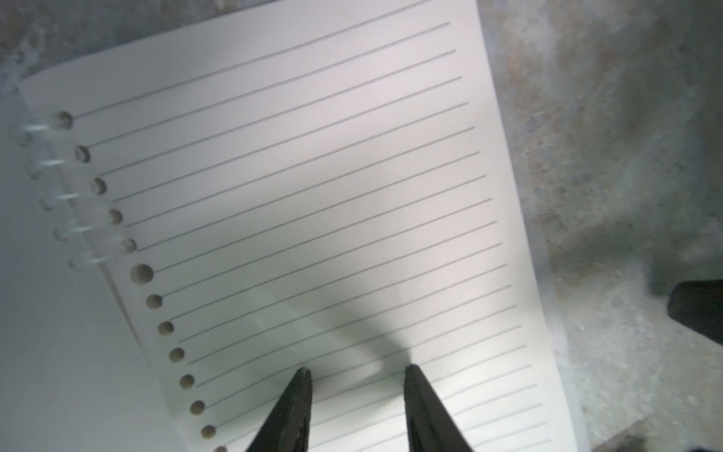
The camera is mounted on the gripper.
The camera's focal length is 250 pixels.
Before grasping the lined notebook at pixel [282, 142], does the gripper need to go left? yes
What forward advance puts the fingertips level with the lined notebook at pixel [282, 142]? ~24 millimetres
